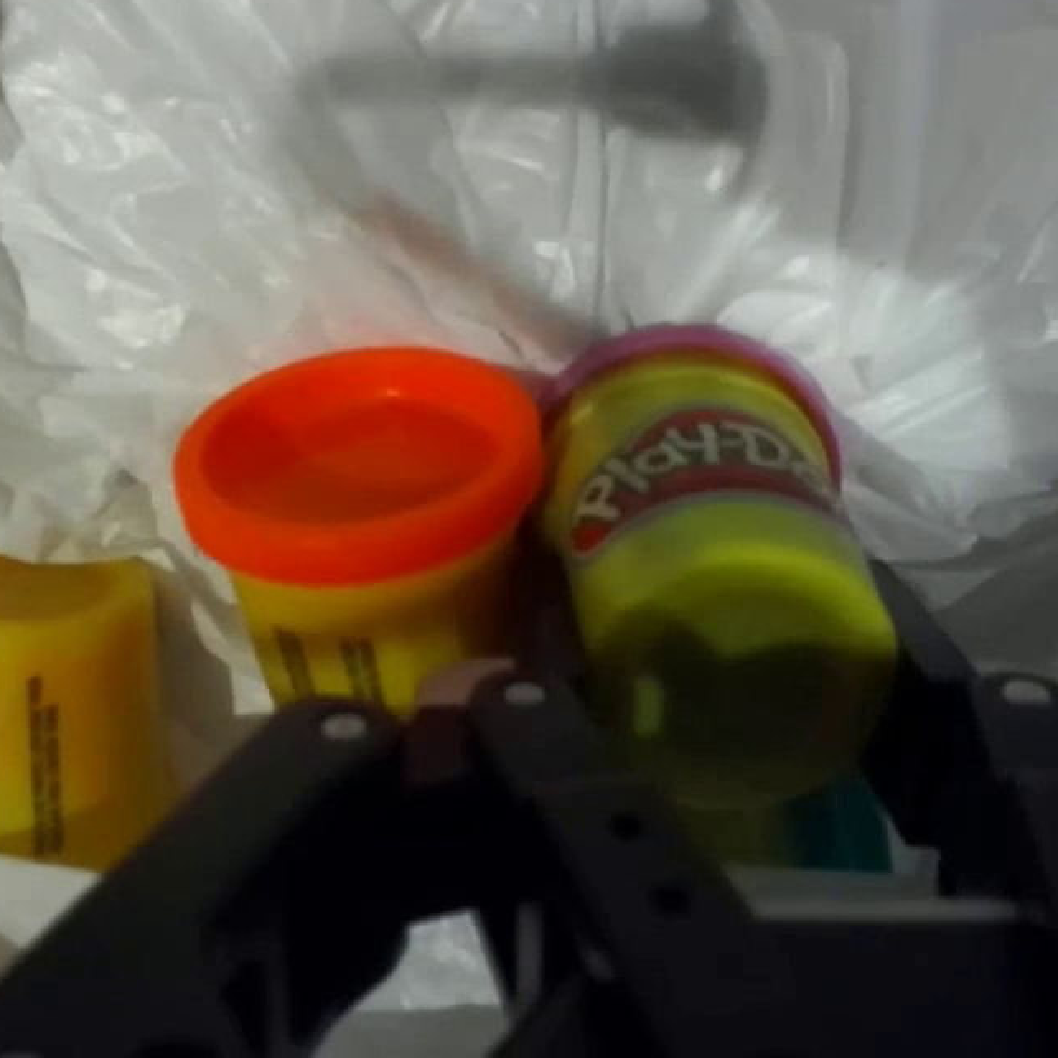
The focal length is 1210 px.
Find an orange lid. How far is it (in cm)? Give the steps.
Position in the image: (361, 498)
Edge pixels: (181, 504), (537, 429)
Span in pixels = √((537 - 181)² + (504 - 429)²) = 364 px
True span ≈ 4.9 cm
Depth = focal length × true span / span in pixels = 1210 × 4.9 / 364 = 16.3 cm
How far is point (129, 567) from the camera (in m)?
0.196
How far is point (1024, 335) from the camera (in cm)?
17.7
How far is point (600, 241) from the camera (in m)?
0.177
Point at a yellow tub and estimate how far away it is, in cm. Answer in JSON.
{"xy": [25, 702], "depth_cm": 17.9}
